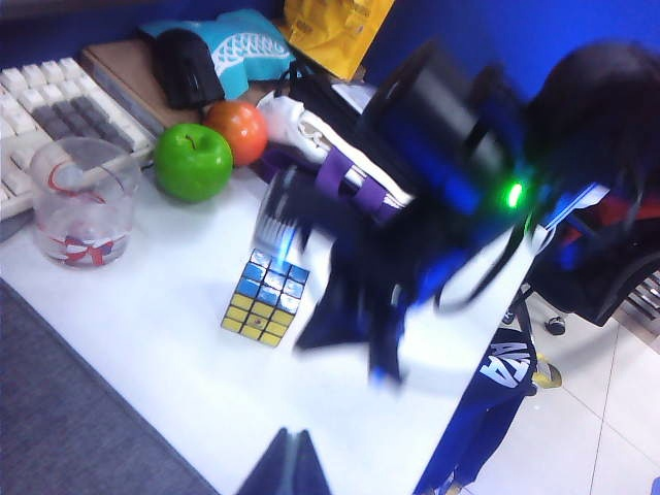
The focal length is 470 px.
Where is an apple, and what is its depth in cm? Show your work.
Pixel: (193, 160)
Opposite edges: (155, 162), (232, 162)
Span in pixels = 232 - 155 = 77 px
Actual span ≈ 7.6 cm
Distance from the camera = focal length × actual span / span in pixels = 470 × 7.6 / 77 = 46.4 cm
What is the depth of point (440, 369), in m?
0.511
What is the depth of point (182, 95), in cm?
54.7
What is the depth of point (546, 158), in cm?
24.1
